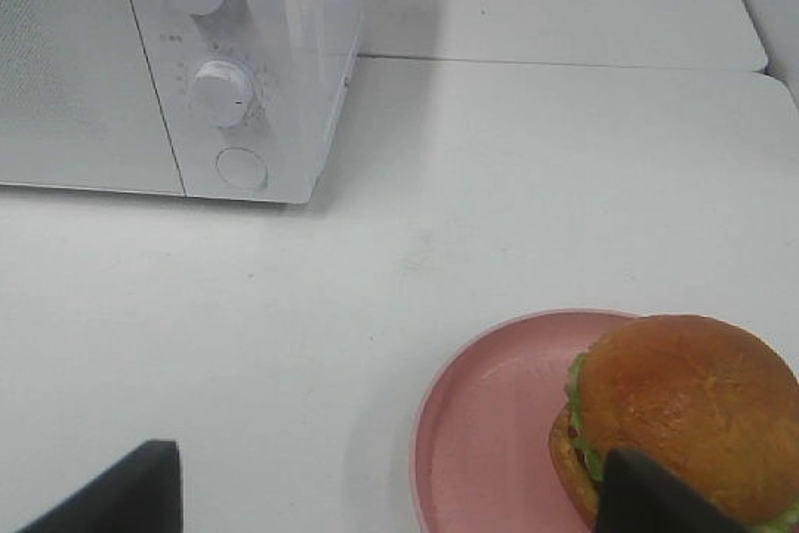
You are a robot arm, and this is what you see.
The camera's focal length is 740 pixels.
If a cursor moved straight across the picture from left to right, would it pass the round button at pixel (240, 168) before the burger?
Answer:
yes
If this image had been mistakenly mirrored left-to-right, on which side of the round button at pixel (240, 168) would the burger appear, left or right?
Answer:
left
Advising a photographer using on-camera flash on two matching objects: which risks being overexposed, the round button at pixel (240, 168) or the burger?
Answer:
the burger
